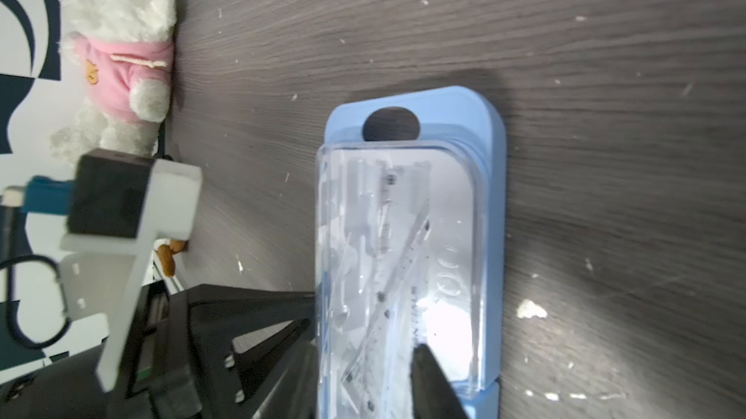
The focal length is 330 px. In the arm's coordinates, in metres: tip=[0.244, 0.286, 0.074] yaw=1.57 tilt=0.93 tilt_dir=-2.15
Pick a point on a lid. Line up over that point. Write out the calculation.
Lid: at (449, 232)
Going straight down, the gripper lands at: (459, 316)
Error right in the image ~ -0.004 m
Error up in the image ~ 0.029 m
Image right, in the arm's axes = (cos(yaw), sin(yaw)) = (cos(1.57), sin(1.57)) = (0.001, 1.000)
Image up, in the arm's axes = (-sin(yaw), cos(yaw)) = (-1.000, 0.001)
Move = error right * image right + error up * image up = -0.004 * (0.001, 1.000) + 0.029 * (-1.000, 0.001) = (-0.029, -0.004) m
Goal = tip + move = (0.244, 0.286) + (-0.029, -0.004) = (0.215, 0.282) m
Distance to move = sqrt((-0.029)**2 + (-0.004)**2) = 0.029 m
Lined up already (within 0.02 m)? 0.029 >= 0.02, so no
